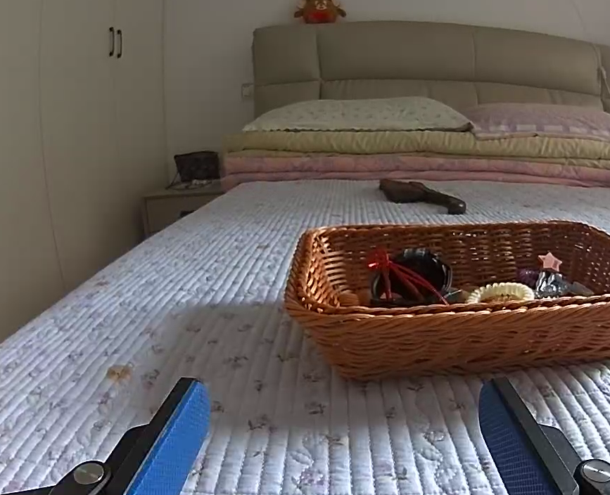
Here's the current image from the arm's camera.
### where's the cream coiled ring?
It's in the wicker basket, next to the dark item with the pink star.

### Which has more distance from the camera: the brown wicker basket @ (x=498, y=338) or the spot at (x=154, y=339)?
the spot at (x=154, y=339)

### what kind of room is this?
It's a bedroom with a padded headboard and pale cabinets.

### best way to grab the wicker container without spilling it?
grip the rim, keep it level

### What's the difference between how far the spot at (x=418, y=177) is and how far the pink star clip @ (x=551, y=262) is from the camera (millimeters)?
roughly 872 millimeters

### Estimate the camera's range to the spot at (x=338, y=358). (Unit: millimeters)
roughly 265 millimeters

